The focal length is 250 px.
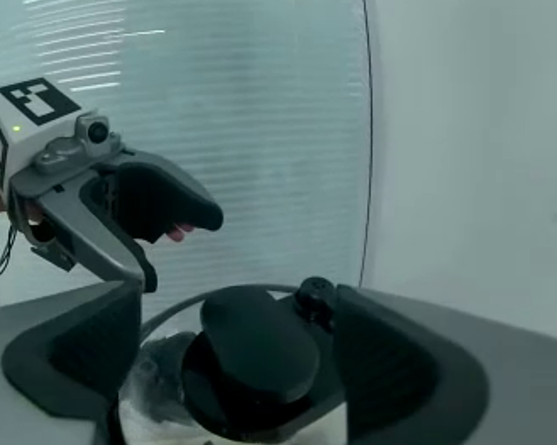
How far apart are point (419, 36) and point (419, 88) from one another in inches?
4.87

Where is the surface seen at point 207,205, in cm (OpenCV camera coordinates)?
(-5.6, -1.2, 19.6)

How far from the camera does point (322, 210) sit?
58.0 centimetres

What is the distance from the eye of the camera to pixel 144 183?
192mm

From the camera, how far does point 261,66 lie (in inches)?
16.64

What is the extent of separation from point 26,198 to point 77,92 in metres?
0.384

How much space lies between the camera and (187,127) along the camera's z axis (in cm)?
42.9

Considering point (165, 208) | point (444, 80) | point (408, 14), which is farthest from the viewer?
point (444, 80)

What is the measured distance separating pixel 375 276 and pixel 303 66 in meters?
0.544

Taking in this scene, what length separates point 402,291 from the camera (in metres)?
0.728

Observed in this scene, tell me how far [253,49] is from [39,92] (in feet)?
1.250

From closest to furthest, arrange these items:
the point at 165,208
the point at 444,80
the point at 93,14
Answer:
1. the point at 165,208
2. the point at 93,14
3. the point at 444,80

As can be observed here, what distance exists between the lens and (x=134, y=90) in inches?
14.69

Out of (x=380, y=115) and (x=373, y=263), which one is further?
(x=373, y=263)

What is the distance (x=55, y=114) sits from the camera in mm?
134

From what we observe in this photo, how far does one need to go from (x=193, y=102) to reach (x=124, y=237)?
372 mm

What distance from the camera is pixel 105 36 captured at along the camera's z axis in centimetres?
31.6

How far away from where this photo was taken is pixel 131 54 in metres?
0.345

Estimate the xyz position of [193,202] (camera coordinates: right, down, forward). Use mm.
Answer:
(-66, -15, 195)

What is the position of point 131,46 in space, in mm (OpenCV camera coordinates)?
(-261, -311, 339)

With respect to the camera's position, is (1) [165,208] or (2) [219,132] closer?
(1) [165,208]

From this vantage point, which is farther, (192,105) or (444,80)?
(444,80)

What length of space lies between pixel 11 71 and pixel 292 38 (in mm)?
580
